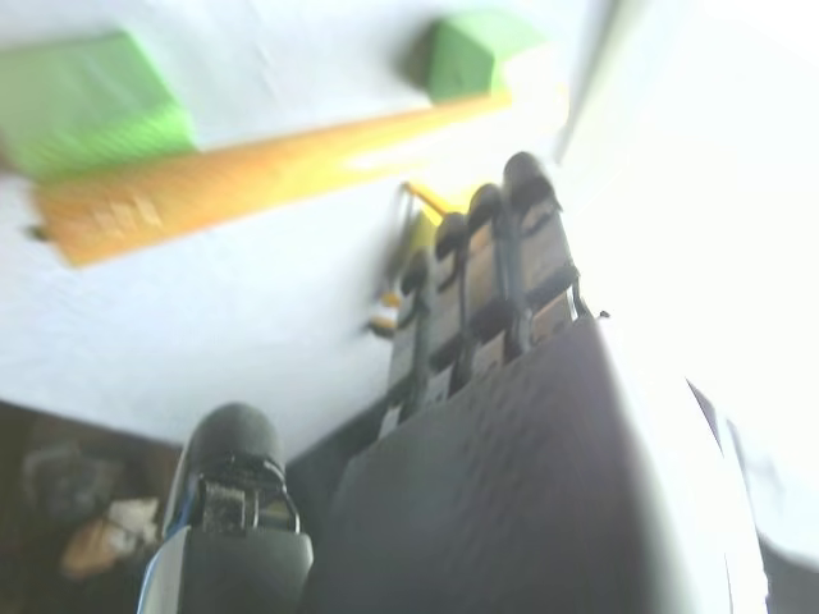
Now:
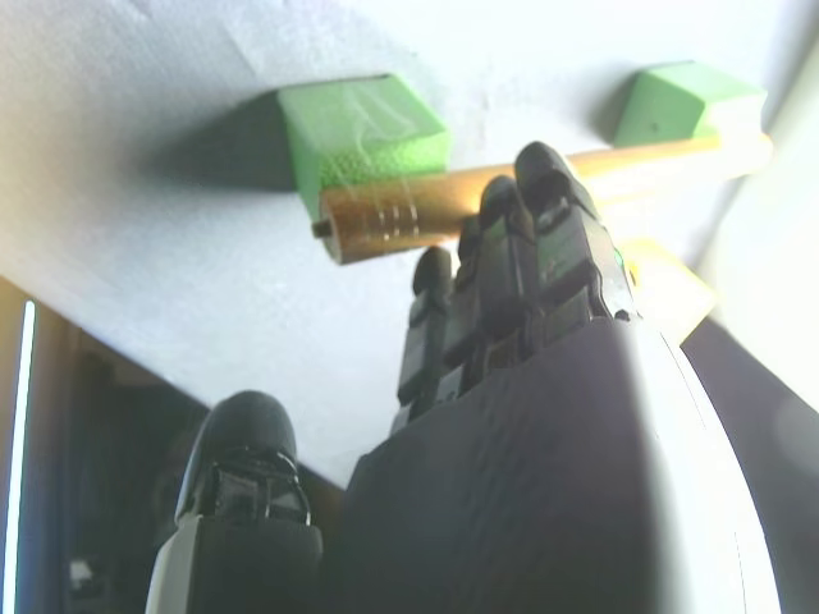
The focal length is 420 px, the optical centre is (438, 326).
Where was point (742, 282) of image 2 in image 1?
[579, 218]
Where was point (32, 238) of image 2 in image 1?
out of view
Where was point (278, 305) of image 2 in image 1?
[63, 290]
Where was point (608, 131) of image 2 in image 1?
[419, 77]
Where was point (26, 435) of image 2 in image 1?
out of view
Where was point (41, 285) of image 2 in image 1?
out of view
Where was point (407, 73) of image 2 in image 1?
[150, 27]
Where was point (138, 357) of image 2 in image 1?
out of view
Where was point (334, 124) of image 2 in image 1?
[40, 104]
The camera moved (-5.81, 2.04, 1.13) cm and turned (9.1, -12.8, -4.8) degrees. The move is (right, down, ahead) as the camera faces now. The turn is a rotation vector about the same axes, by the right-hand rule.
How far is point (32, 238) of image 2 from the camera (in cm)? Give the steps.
Same point in image 1: out of view, so can't triangulate
Depth by eye ≈ 19.6 cm
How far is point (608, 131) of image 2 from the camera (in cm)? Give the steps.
Same point in image 1: (419, 77)
Lens distortion: small
With the camera's turn undone = (419, 77) rotated by (-9.1, 12.8, 4.8) degrees = (529, 159)
Parallax in x = 529 - 608 = -79 px
Pixels from centre = 529 - 438 = 91 px
Depth = (focal length * move right - pixels from centre * move ahead) / parallax = (420 * (-5.81) - 91 * 1.13) / (-79) = (-2440.2 - 102.83) / (-79) = -2543.03 / (-79) = 32.2 cm
